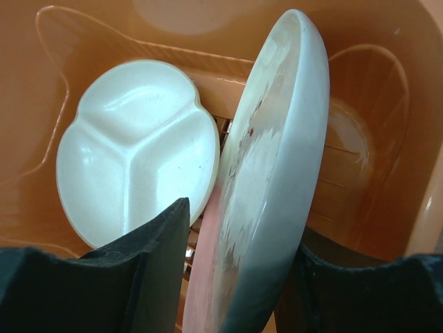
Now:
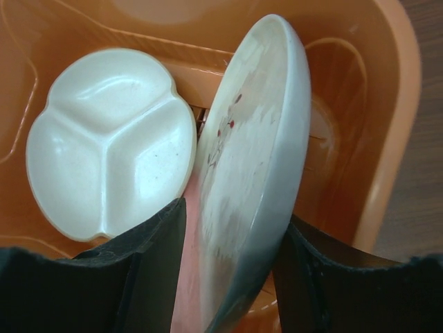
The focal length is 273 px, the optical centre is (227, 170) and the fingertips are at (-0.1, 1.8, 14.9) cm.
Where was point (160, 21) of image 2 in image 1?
[185, 31]
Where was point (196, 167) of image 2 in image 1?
[218, 181]
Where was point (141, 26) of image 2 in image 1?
[166, 37]
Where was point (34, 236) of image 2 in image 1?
[60, 244]
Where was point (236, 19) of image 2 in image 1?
[261, 26]
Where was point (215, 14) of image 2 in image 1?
[239, 22]
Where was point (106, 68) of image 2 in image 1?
[133, 79]
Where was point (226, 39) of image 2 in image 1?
[251, 48]
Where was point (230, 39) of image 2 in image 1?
[255, 47]
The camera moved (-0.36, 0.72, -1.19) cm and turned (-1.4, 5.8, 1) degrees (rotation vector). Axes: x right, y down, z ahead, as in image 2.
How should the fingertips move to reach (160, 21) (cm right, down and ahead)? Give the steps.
Same point in image 1: (185, 31)
Lens distortion: small
With the camera's turn undone = (185, 31) rotated by (1.4, -5.8, -1) degrees = (153, 20)
Shift in x = 153 − 160 = -7 px, too small to triangulate
Depth ≈ 25.3 cm
Right of the camera ≈ -6.2 cm
Down from the camera ≈ -14.0 cm
Offset = (right, down, depth) − fingertips = (-6.2, -14.0, 25.3) − (-0.1, 1.8, 14.9) = (-6.1, -15.8, 10.4) cm
Would closing now pinch that exact spot? no
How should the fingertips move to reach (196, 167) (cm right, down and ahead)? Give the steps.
Same point in image 1: (218, 181)
Lens distortion: small
With the camera's turn undone = (218, 181) rotated by (1.4, -5.8, -1) degrees = (190, 175)
Shift in y = 175 − 167 = 8 px, too small to triangulate
Depth ≈ 25.1 cm
Right of the camera = (x − centre x) × depth / focal length = (196 − 227) × 25.1 / 273 = -2.9 cm
Down from the camera = (y − centre y) × depth / focal length = (167 − 170) × 25.1 / 273 = -0.3 cm
Offset = (right, down, depth) − fingertips = (-2.9, -0.3, 25.1) − (-0.1, 1.8, 14.9) = (-2.8, -2.1, 10.2) cm
Would closing now pinch that exact spot? no
